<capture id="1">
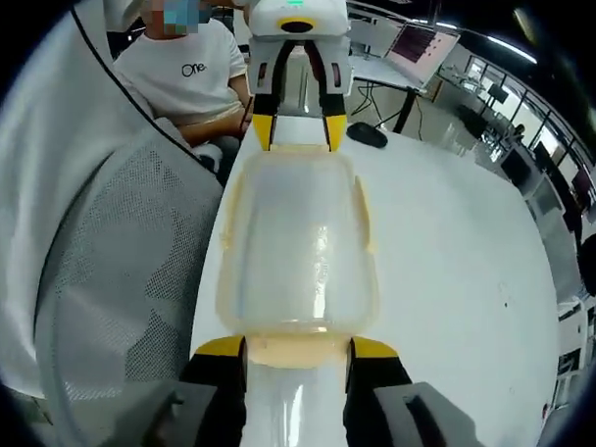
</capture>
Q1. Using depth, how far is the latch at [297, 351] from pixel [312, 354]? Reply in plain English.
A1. The distance separating the latch at [297, 351] and pixel [312, 354] is roughly 0.9 cm.

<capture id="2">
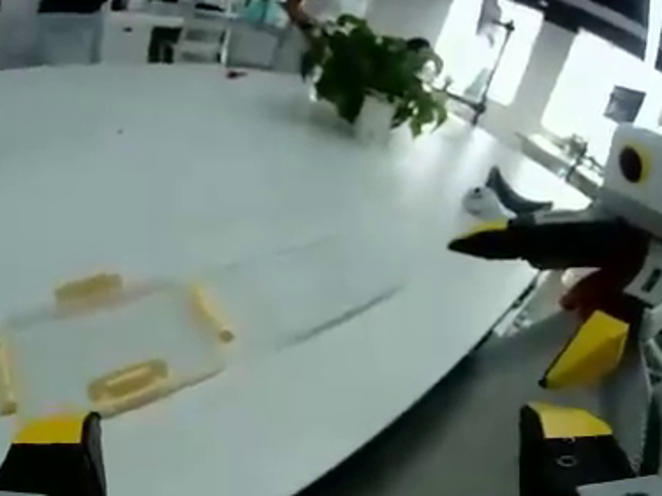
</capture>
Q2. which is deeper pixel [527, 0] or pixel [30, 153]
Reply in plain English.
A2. Comparing how far pixel [527, 0] and pixel [30, 153] are from the camera, the farther is pixel [527, 0].

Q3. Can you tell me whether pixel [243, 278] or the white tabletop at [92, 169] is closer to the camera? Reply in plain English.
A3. In the depth comparison of pixel [243, 278] and the white tabletop at [92, 169], the closer one is pixel [243, 278].

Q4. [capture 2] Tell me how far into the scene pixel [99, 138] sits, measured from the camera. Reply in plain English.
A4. Pixel [99, 138] sits 50.7 cm from the camera.

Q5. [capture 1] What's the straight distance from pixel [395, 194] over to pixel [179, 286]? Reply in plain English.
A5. The Euclidean distance from pixel [395, 194] to pixel [179, 286] measures 39.6 cm.

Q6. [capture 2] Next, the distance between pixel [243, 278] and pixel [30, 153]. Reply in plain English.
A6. Taking depth into account, pixel [243, 278] and pixel [30, 153] are 39.6 cm apart.

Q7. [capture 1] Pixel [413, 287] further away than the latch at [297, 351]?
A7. Yes.

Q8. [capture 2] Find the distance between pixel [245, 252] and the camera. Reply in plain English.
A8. Pixel [245, 252] lies at roughly 40.1 cm from the camera.

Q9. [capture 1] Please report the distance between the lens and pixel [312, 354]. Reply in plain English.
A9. Relative to the camera, pixel [312, 354] sits at a depth of 10.5 cm.

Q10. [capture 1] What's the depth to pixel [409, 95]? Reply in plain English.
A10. From where the picture was taken, pixel [409, 95] is about 58.0 cm away.

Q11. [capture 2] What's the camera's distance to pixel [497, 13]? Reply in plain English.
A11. Measured from the camera, pixel [497, 13] is 177.2 cm away.

